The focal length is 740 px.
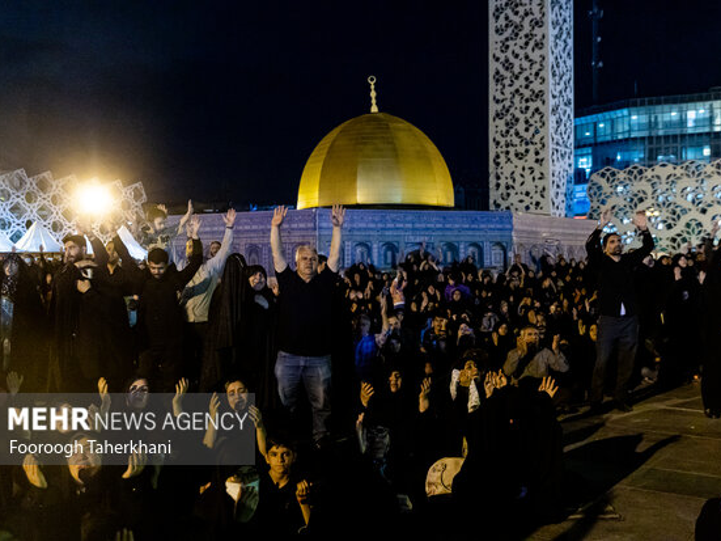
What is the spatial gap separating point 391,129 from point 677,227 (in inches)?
463

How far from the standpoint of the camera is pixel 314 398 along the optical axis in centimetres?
506

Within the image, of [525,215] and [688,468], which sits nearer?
[688,468]

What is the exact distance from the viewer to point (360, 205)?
24455mm

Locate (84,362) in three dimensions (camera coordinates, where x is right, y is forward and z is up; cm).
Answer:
(-220, 596, -73)

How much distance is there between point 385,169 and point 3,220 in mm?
14563

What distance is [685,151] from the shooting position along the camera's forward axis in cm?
5720

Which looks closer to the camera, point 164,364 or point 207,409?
point 207,409

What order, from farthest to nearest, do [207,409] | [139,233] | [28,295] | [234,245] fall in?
[139,233], [234,245], [28,295], [207,409]

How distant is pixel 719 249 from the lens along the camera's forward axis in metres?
6.92

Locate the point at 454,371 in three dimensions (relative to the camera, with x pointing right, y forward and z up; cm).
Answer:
(72, 567, -77)

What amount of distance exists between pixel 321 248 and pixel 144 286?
1493 cm

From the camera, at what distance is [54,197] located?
2930 centimetres

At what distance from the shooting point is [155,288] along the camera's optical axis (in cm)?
578

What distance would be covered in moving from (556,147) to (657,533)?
22.7 m

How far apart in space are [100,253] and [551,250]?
1975 cm

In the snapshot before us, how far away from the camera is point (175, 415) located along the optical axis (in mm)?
4735

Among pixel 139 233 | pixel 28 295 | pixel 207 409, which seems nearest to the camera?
pixel 207 409

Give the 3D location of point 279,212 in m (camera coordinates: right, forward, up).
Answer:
(-0.56, 5.13, 0.40)

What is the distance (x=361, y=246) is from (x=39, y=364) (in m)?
14.6

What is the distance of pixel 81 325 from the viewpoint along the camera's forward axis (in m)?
6.01

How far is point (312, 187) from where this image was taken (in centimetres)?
2588

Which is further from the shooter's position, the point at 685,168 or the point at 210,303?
the point at 685,168
